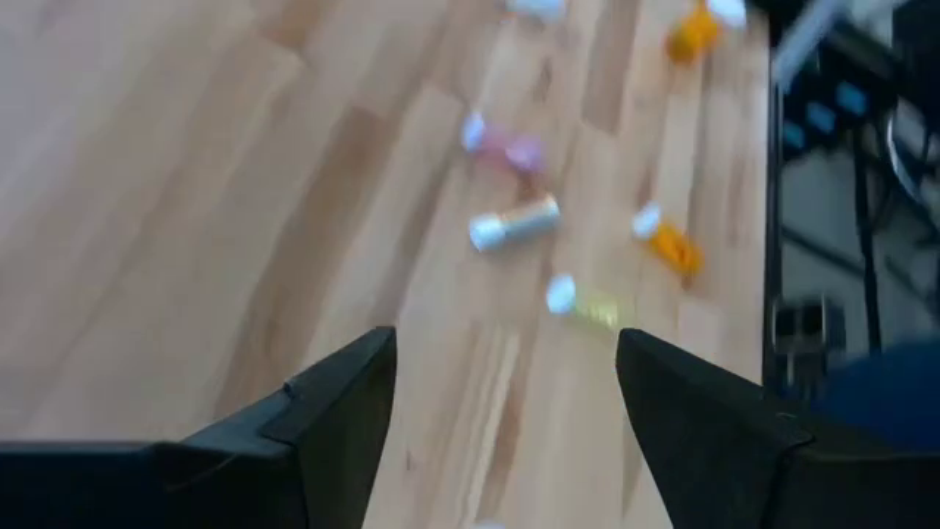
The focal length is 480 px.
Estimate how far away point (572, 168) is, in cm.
40.3
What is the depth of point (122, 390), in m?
0.249
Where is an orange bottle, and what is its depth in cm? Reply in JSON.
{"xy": [654, 229], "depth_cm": 39.6}
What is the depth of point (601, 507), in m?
0.323
